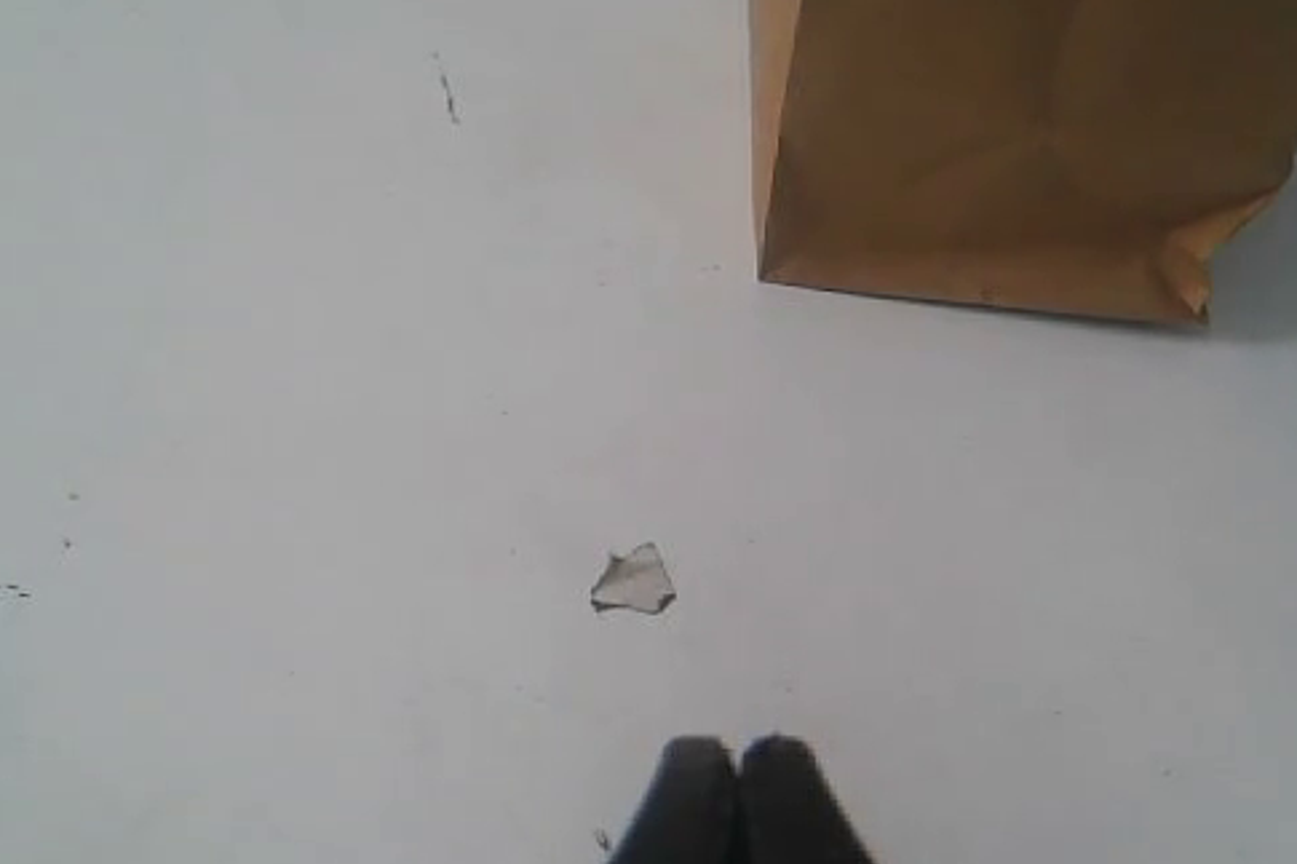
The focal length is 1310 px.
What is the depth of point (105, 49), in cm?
45.2
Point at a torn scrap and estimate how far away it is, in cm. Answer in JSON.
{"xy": [635, 581], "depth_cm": 33.3}
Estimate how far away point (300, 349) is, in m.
0.371
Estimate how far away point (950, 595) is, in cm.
34.6
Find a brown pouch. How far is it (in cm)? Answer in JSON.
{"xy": [1028, 102], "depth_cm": 36.4}
